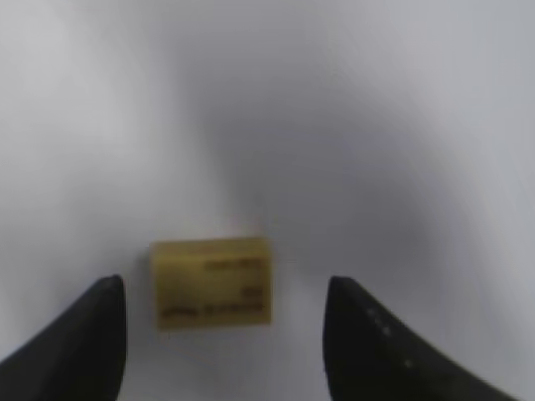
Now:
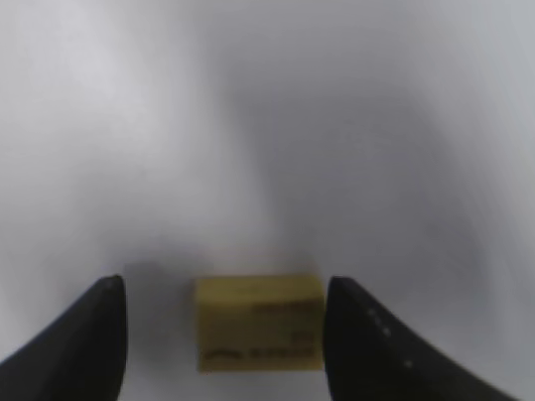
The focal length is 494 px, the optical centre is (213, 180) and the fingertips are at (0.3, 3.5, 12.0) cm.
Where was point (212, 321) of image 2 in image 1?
[170, 283]
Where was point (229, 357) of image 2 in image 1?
[185, 314]
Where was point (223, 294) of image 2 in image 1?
[178, 256]
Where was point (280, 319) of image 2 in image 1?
[231, 278]
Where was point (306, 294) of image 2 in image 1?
[255, 255]
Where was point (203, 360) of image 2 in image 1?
[161, 318]
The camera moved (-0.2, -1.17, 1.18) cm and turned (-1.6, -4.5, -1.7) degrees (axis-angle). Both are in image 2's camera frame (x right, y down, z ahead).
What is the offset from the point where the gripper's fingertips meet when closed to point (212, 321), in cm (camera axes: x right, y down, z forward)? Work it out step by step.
In image 1: (170, 283)
Lens distortion: small
With the camera's turn undone = (170, 283) rotated by (1.6, 4.5, 1.7) degrees = (206, 268)
Parallax in y = 268 - 321 = -53 px
Pixels from centre = 268 - 180 = 88 px
Depth = (focal length × move down - pixels from centre × move ahead) / parallax = (494 × (-1.17) - 88 × 1.18) / (-53) = (-577.98 - 103.84) / (-53) = -681.82 / (-53) = 12.9 cm
Right of the camera = (x - centre x) × depth / focal length = (212 - 213) × 12.9 / 494 = 0.0 cm
Down from the camera = (y - centre y) × depth / focal length = (321 - 180) × 12.9 / 494 = 3.7 cm
From the fingertips = (right, down, depth) - fingertips = (0.0, 3.7, 12.9) - (0.3, 3.5, 12.0) = (-0.3, 0.2, 0.9) cm
Is that point where the fingertips would close? maybe
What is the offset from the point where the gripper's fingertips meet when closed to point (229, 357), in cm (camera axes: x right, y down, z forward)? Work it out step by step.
In image 1: (185, 314)
Lens distortion: small
With the camera's turn undone = (185, 314) rotated by (1.6, 4.5, 1.7) degrees = (220, 299)
Parallax in y = 299 - 357 = -58 px
Pixels from centre = 299 - 180 = 119 px
Depth = (focal length × move down - pixels from centre × move ahead) / parallax = (494 × (-1.17) - 119 × 1.18) / (-58) = (-577.98 - 140.42) / (-58) = -718.4 / (-58) = 12.4 cm
Right of the camera = (x - centre x) × depth / focal length = (229 - 213) × 12.4 / 494 = 0.4 cm
Down from the camera = (y - centre y) × depth / focal length = (357 - 180) × 12.4 / 494 = 4.4 cm
From the fingertips = (right, down, depth) - fingertips = (0.4, 4.4, 12.4) - (0.3, 3.5, 12.0) = (0.1, 0.9, 0.4) cm
Is that point where the fingertips would close? yes
